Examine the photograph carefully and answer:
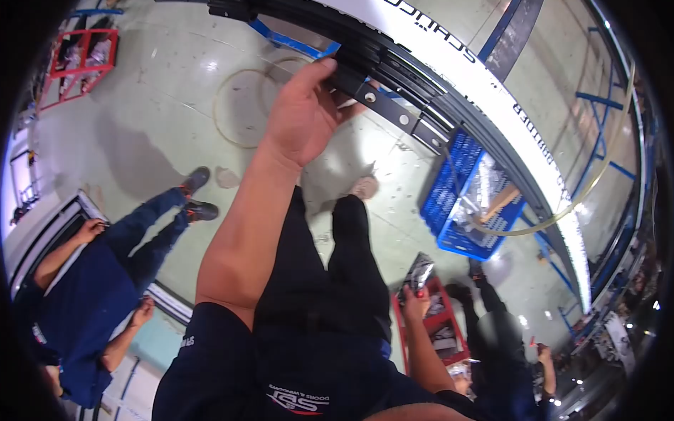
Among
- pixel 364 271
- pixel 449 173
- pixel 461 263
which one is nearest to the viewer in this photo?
pixel 364 271

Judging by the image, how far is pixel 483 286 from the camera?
3.875ft

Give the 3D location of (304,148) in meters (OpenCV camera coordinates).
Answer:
(-0.037, -0.069, 0.236)

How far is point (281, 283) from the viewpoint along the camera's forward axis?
1.795 ft

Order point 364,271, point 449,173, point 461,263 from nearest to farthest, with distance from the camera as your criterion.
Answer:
point 364,271
point 449,173
point 461,263

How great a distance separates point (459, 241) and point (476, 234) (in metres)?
0.182

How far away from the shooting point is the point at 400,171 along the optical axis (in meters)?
1.125

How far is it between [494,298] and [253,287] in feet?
4.840

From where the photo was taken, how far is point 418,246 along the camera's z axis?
1278 mm

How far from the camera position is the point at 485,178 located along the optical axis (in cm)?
97.1

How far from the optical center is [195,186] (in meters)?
1.068

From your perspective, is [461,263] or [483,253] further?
[461,263]

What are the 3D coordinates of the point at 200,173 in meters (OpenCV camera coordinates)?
(-0.786, -0.219, 1.077)

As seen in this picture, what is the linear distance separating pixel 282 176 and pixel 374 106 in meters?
0.131

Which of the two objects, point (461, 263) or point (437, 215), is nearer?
point (437, 215)

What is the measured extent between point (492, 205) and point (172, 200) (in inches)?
72.61

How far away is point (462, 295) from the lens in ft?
4.899

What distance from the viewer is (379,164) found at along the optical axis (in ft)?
3.672

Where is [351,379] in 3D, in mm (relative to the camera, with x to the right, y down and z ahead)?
(39, 440, 445)

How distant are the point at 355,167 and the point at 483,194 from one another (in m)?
0.736

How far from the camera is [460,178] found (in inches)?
34.56

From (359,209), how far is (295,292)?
0.562m
